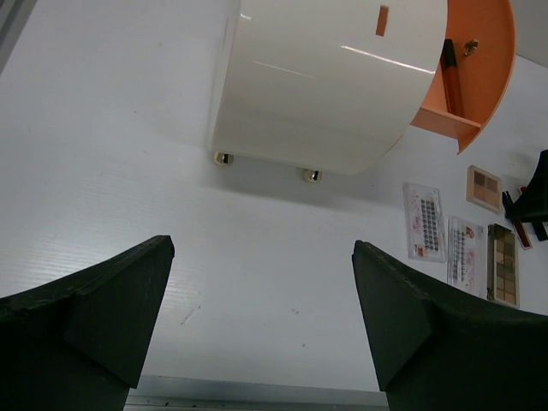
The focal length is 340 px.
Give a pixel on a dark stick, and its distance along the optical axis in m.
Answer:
(451,73), 0.346 m

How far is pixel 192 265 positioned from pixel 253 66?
236 millimetres

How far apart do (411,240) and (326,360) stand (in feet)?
0.71

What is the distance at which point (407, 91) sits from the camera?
0.27 metres

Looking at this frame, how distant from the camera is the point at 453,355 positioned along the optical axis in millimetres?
70

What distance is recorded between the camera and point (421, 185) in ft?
1.76

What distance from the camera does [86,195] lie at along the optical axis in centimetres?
37.6

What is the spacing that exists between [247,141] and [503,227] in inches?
19.13

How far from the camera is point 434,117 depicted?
29.8 cm

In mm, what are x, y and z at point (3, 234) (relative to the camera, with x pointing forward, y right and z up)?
(339, -276, -26)

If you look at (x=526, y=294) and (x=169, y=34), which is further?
(x=526, y=294)

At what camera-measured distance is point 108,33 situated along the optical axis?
445 millimetres

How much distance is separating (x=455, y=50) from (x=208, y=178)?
1.028 feet

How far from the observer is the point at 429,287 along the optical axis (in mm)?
92

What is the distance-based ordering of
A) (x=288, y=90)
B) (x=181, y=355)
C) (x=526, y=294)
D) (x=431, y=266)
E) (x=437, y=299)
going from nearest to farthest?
1. (x=437, y=299)
2. (x=288, y=90)
3. (x=181, y=355)
4. (x=431, y=266)
5. (x=526, y=294)

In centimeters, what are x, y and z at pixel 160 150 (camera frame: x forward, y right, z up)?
(42.0, -14.2, 7.3)

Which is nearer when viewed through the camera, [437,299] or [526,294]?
[437,299]

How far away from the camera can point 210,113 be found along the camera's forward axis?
1.500 feet
